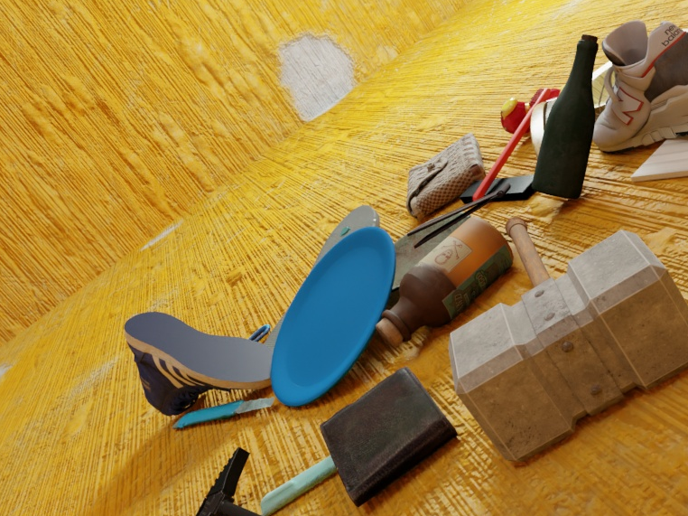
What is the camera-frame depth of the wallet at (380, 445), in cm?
69.9
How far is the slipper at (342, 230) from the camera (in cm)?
110.5
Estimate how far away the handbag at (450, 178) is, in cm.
123.7
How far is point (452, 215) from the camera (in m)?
0.91
